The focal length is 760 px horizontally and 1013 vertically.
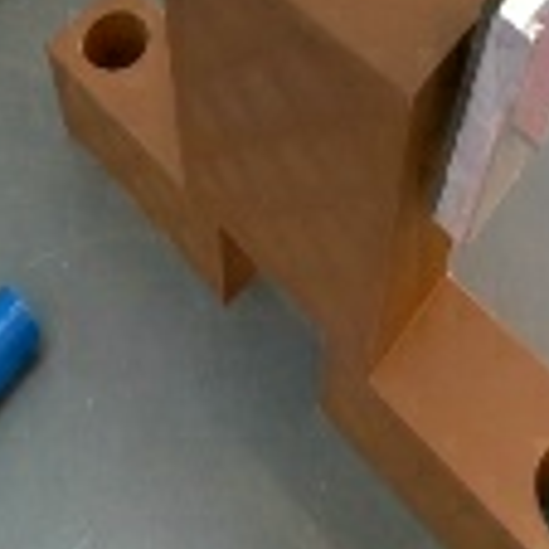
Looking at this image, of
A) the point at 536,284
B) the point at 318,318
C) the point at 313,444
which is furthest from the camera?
the point at 536,284

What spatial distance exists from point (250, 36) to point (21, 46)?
14.8cm

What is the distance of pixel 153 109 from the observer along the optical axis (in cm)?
20.7

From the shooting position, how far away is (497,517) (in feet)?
0.53

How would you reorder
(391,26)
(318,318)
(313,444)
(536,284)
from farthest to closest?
(536,284), (313,444), (318,318), (391,26)

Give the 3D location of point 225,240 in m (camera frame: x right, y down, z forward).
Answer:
(-0.013, -0.007, 0.196)

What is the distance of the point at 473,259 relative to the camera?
222 mm

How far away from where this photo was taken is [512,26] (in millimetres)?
106

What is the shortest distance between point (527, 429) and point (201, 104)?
0.09m

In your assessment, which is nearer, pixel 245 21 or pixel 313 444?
pixel 245 21

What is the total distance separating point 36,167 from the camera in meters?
0.23

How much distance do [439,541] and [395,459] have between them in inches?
0.78

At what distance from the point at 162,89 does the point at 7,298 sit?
0.06 metres

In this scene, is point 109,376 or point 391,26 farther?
point 109,376

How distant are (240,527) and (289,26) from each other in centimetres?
10.0

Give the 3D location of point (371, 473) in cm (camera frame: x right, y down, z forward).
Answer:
(2.4, 3.7, 19.6)

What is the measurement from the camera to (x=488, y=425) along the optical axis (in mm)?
169

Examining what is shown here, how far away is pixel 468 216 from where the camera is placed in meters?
0.13

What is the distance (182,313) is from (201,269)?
11 millimetres

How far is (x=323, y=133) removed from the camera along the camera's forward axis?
13.7 centimetres

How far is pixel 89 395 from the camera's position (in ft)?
0.67

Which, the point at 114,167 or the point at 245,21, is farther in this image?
the point at 114,167

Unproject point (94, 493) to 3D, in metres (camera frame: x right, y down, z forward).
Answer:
(-0.045, 0.041, 0.193)
